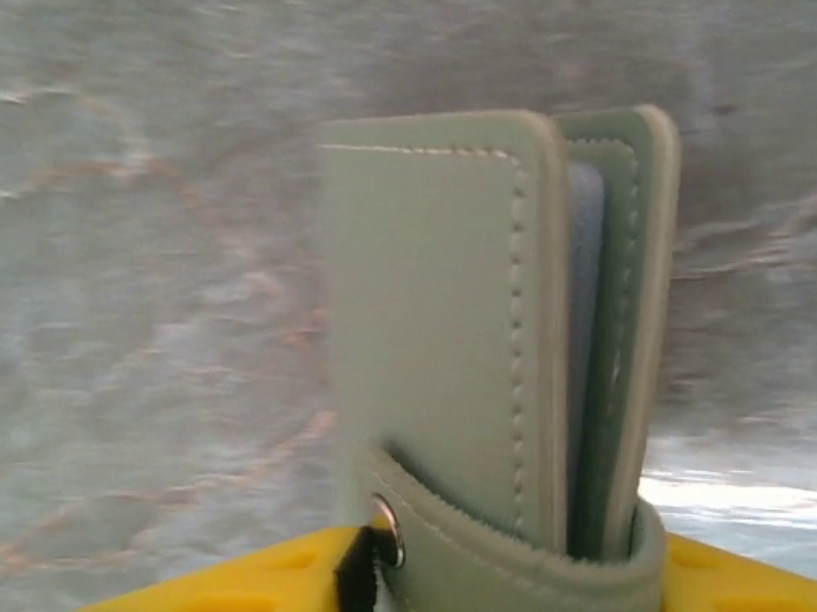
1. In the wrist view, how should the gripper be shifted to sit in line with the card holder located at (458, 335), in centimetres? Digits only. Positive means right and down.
-0.4, -3.6
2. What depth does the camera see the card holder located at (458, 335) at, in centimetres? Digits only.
7.9
